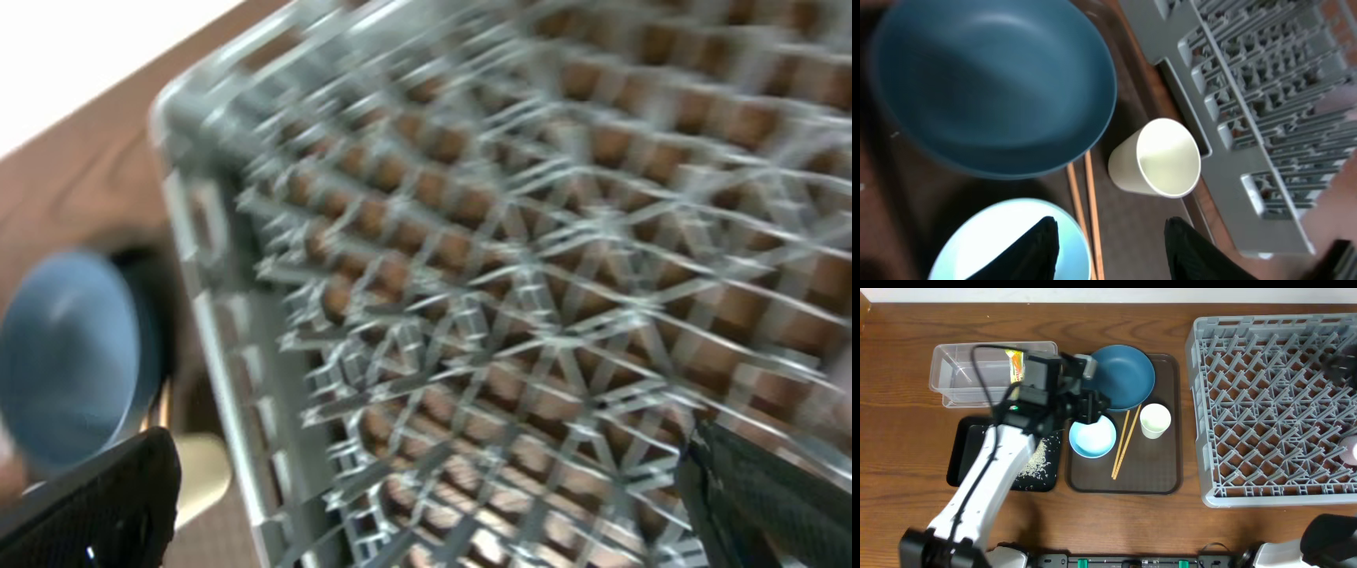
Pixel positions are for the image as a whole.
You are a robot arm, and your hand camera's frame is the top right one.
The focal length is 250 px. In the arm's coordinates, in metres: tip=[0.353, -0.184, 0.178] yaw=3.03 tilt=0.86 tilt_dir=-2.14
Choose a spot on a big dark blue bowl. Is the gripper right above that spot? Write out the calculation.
Big dark blue bowl: pixel (993, 78)
Where the gripper would land: (1029, 220)
Offset right in the picture ≈ -0.048 m
Offset up in the picture ≈ 0.142 m
Picture right, in the arm's axes = (cos(yaw), sin(yaw)) = (cos(3.03), sin(3.03)) = (-0.994, 0.111)
Picture up, in the arm's axes = (-sin(yaw), cos(yaw)) = (-0.111, -0.994)
Move = offset right · picture right + offset up · picture up = -0.048 · (-0.994, 0.111) + 0.142 · (-0.111, -0.994) = (0.032, -0.146) m
Target = tip + move = (0.353, -0.184) + (0.032, -0.146) = (0.385, -0.330) m
Distance to move = √(0.032² + (-0.146)²) = 0.149 m
Lined up (within 0.02 m)? 0.149 ≥ 0.02, so no
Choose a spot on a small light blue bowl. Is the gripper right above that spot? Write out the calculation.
Small light blue bowl: pixel (987, 248)
Where the gripper would land: (1029, 220)
Offset right in the picture ≈ -0.031 m
Offset up in the picture ≈ -0.024 m
Picture right, in the arm's axes = (cos(yaw), sin(yaw)) = (cos(3.03), sin(3.03)) = (-0.994, 0.111)
Picture up, in the arm's axes = (-sin(yaw), cos(yaw)) = (-0.111, -0.994)
Move = offset right · picture right + offset up · picture up = -0.031 · (-0.994, 0.111) + (-0.024) · (-0.111, -0.994) = (0.033, 0.020) m
Target = tip + move = (0.353, -0.184) + (0.033, 0.020) = (0.386, -0.164) m
Distance to move = √(0.033² + 0.020²) = 0.039 m
Lined up (within 0.02 m)? 0.039 ≥ 0.02, so no
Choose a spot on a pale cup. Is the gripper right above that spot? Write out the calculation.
Pale cup: pixel (1159, 159)
Where the gripper would land: (1029, 220)
Offset right in the picture ≈ 0.130 m
Offset up in the picture ≈ 0.067 m
Picture right, in the arm's axes = (cos(yaw), sin(yaw)) = (cos(3.03), sin(3.03)) = (-0.994, 0.111)
Picture up, in the arm's axes = (-sin(yaw), cos(yaw)) = (-0.111, -0.994)
Move = offset right · picture right + offset up · picture up = 0.130 · (-0.994, 0.111) + 0.067 · (-0.111, -0.994) = (-0.137, -0.052) m
Target = tip + move = (0.353, -0.184) + (-0.137, -0.052) = (0.216, -0.236) m
Distance to move = √((-0.137)² + (-0.052)²) = 0.147 m
Lined up (within 0.02 m)? 0.147 ≥ 0.02, so no
